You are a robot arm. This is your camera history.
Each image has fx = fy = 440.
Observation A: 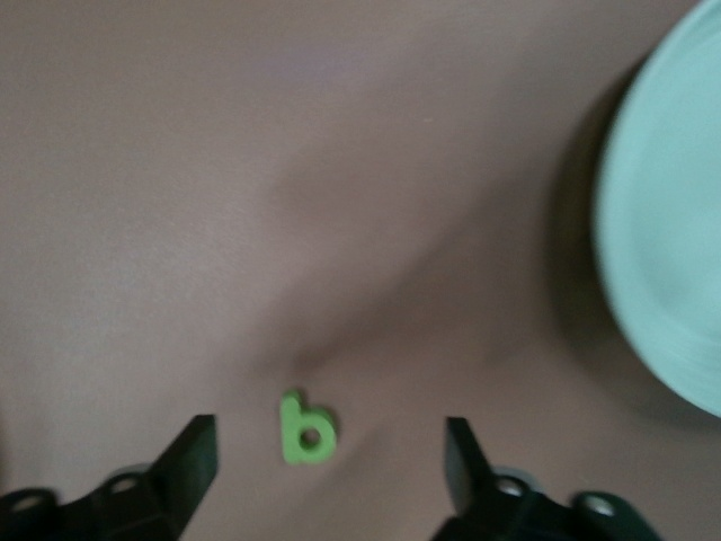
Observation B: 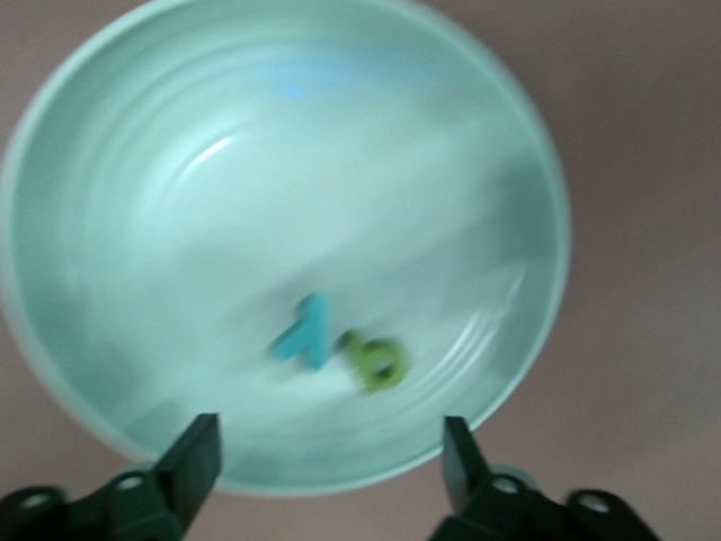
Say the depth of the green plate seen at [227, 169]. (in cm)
15.8 centimeters

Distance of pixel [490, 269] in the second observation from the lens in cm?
18.1 centimeters

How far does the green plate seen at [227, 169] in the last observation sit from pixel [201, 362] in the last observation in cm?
8.5 centimeters

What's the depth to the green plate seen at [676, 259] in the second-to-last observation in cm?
19.8 centimeters

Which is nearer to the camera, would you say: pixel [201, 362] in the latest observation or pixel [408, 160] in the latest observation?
pixel [408, 160] in the latest observation

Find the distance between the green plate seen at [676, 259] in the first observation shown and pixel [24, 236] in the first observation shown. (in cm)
29.0 centimeters

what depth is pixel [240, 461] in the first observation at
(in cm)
20.7 centimeters

